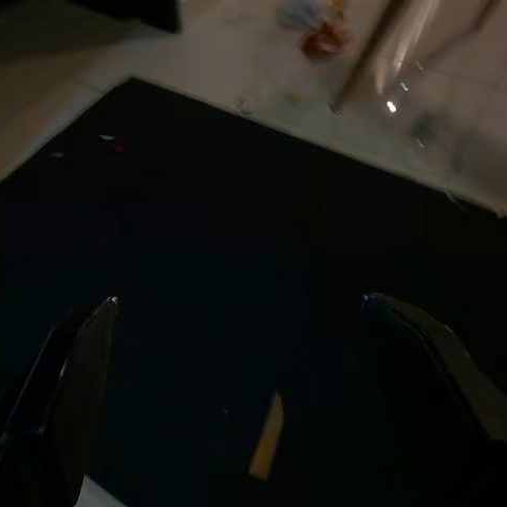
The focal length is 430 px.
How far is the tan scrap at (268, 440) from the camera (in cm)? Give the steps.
Actual span ≈ 12.8 cm
Endpoints: (256, 478), (282, 402)
Span in pixels = √((282 - 256)² + (478 - 402)²) = 80 px
Distance = focal length · actual span / span in pixels = 430 · 12.8 / 80 = 68.8 cm
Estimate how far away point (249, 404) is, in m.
0.759
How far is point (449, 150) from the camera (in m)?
1.046
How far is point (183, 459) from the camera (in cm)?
71.9
